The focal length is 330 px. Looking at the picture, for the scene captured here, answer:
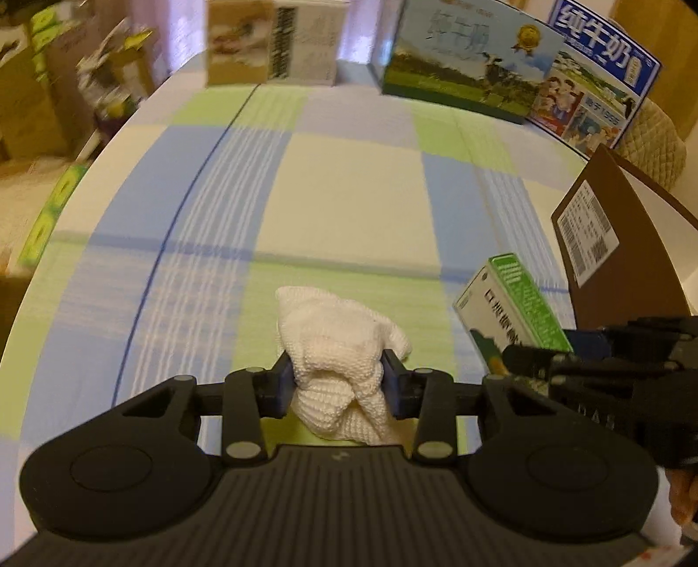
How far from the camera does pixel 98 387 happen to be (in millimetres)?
152

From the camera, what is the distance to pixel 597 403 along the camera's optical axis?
0.09m

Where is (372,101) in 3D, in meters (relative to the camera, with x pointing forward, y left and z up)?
(0.399, -0.033, 0.249)

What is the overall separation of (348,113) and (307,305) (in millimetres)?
309

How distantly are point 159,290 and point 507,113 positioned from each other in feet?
1.84

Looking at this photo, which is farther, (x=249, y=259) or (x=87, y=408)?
(x=249, y=259)

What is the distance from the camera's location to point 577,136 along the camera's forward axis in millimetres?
464

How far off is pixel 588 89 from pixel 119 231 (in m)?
0.71

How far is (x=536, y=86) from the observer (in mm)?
407

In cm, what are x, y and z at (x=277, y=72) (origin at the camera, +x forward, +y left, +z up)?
(36.7, 9.5, 28.3)

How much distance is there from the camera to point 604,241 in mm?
229

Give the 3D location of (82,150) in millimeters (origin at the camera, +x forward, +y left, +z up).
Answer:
(695, 818, 406)

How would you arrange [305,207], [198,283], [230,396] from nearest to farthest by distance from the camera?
[230,396] → [198,283] → [305,207]

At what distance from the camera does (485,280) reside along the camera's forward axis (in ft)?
0.67

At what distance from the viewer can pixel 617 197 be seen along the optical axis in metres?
0.21

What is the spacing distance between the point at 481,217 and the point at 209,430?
0.29m

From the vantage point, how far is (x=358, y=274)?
0.779 feet

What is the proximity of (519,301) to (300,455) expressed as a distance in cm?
17.1

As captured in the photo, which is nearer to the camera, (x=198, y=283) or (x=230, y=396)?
(x=230, y=396)

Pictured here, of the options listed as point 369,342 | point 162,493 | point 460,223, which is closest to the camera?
point 162,493

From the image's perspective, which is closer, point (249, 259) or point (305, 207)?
point (249, 259)

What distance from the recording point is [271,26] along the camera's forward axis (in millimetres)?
307

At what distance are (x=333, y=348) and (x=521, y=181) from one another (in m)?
0.36
